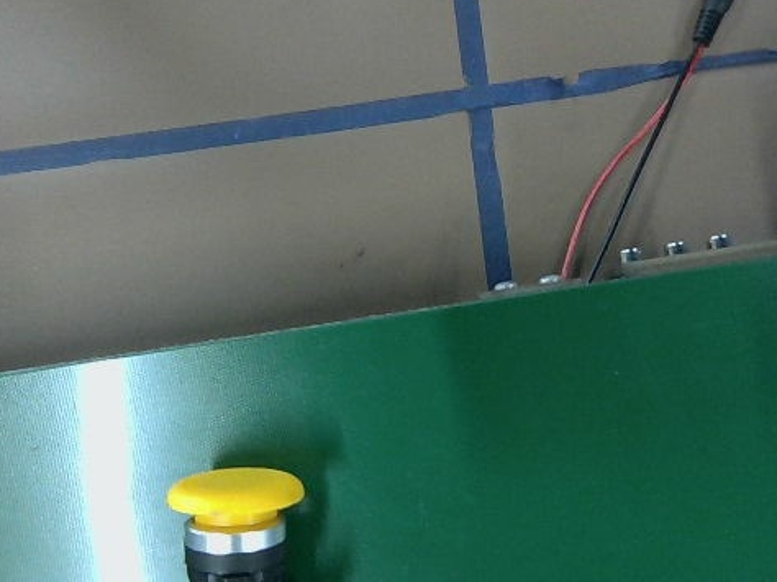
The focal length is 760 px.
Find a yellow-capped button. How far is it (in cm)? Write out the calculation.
Position in the image: (228, 500)
Endpoints: (168, 500), (299, 500)
Span in the image = 299 - 168 = 131 px
Real span ≈ 4.0 cm
Depth = focal length * real span / span in the image = 760 * 4.0 / 131 = 23.2 cm
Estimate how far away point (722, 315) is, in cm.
23.8
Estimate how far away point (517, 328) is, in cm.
23.9
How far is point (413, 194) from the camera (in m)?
0.31
